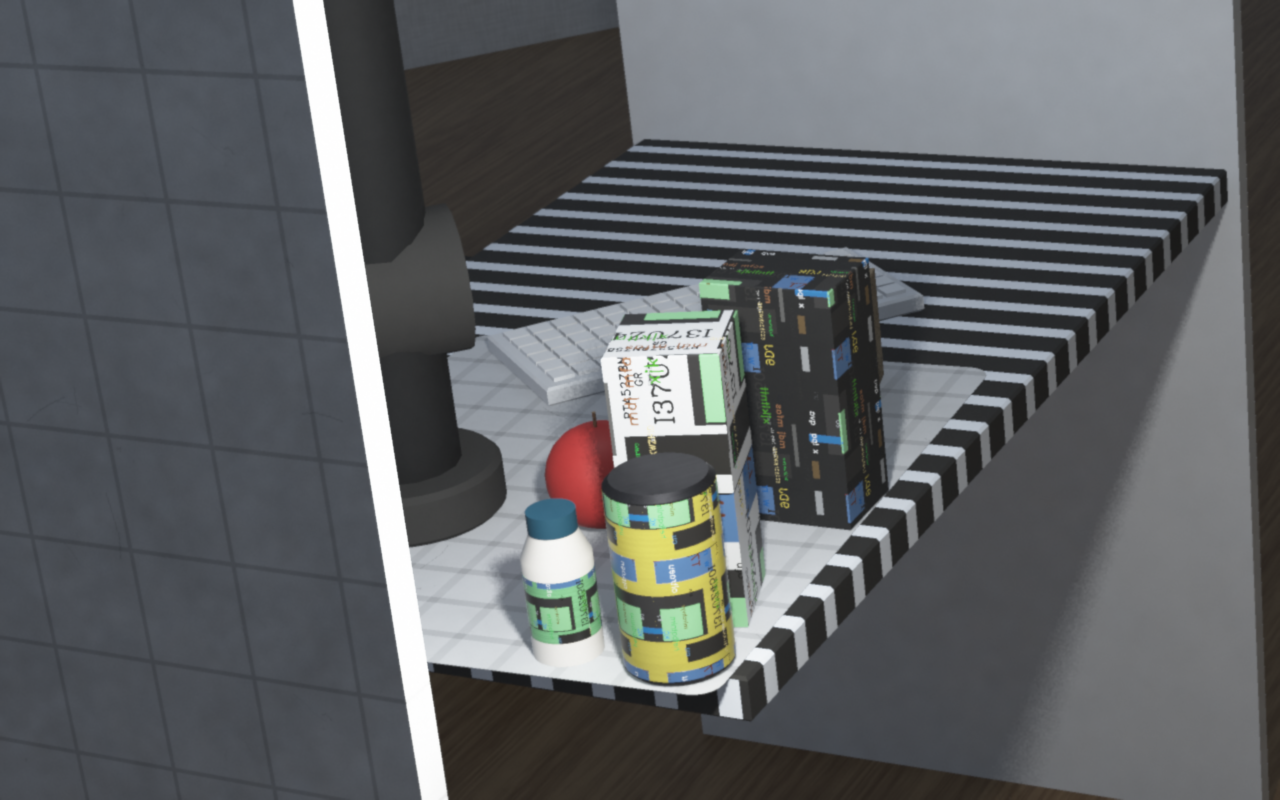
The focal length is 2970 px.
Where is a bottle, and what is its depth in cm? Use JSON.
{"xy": [560, 586], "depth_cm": 173.0}
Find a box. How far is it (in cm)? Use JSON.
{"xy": [808, 382], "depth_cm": 184.9}
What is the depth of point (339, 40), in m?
1.828
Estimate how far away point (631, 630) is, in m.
1.706
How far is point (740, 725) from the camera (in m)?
2.901
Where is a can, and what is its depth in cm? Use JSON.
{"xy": [669, 568], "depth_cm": 167.9}
